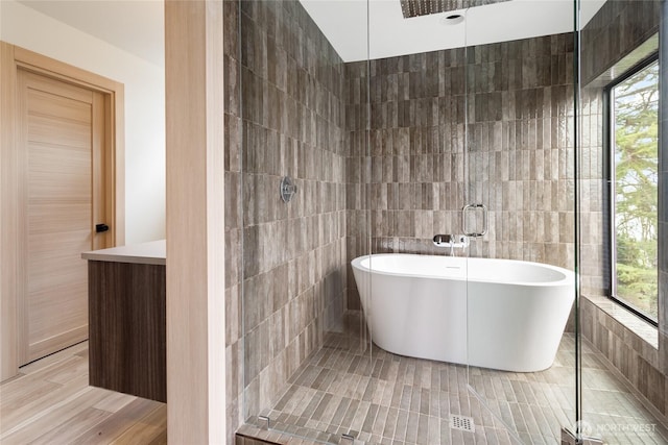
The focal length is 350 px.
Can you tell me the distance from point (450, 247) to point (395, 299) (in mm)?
524

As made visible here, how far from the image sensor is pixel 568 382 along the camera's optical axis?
136 centimetres

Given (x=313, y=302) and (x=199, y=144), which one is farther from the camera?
(x=313, y=302)

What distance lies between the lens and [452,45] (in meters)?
2.23

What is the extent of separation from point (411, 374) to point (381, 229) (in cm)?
86

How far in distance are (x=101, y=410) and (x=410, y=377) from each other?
5.59 ft

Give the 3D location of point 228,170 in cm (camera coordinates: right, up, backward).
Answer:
(-43, 21, -144)

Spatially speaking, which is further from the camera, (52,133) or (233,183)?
(52,133)

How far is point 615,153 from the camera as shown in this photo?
1.15 meters

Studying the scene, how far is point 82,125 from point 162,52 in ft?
3.09

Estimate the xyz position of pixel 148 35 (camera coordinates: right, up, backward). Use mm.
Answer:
(-1484, 1497, -2818)

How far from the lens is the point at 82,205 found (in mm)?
2842

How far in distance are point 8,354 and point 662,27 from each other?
3.63 m

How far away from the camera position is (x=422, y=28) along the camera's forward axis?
230cm

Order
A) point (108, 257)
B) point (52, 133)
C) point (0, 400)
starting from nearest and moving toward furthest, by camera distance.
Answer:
point (108, 257) → point (0, 400) → point (52, 133)

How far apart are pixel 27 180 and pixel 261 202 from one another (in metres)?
1.97

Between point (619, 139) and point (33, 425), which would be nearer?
point (619, 139)

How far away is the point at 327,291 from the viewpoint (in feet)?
6.09

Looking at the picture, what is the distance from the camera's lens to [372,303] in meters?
2.05

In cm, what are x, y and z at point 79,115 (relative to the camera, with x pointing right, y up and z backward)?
(-203, 86, -282)

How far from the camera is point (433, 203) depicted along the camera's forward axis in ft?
7.77

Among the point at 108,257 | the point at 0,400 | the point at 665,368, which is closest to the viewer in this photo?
the point at 665,368

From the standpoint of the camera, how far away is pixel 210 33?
131cm
